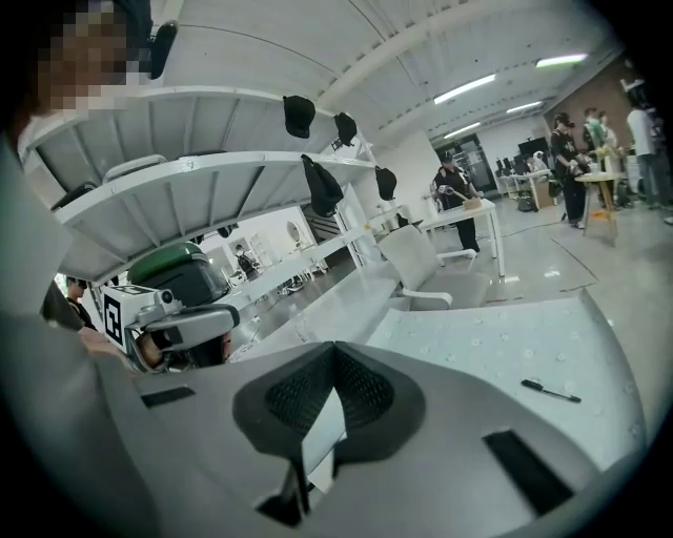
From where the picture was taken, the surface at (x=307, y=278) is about 4.01 m away.
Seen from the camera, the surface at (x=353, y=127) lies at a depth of 0.86 m.
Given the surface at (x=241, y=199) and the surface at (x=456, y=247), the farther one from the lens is the surface at (x=456, y=247).
